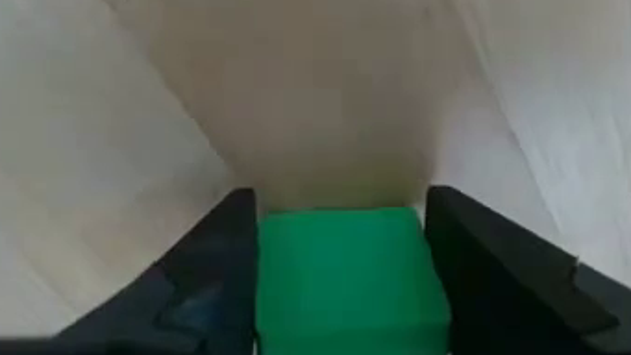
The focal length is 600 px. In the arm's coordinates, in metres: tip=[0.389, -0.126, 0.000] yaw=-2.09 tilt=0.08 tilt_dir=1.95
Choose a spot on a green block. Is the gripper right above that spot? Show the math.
Green block: pixel (350, 302)
Going straight down, the gripper lands at: (336, 229)
Gap right in the picture: about 0.002 m
Gap up in the picture: about 0.001 m
Picture right, in the arm's axes = (cos(yaw), sin(yaw)) = (cos(-2.09), sin(-2.09)) = (-0.496, -0.868)
Picture up, in the arm's axes = (-sin(yaw), cos(yaw)) = (0.868, -0.496)
Move = gap right * picture right + gap up * picture up = 0.002 * (-0.496, -0.868) + 0.001 * (0.868, -0.496) = (0.000, -0.002) m
New position = tip + move = (0.389, -0.126) + (0.000, -0.002) = (0.389, -0.128) m
Length of the move = sqrt(0.000^2 + (-0.002)^2) = 0.002 m
Lined up (within 0.02 m)? 0.002 < 0.02, so yes
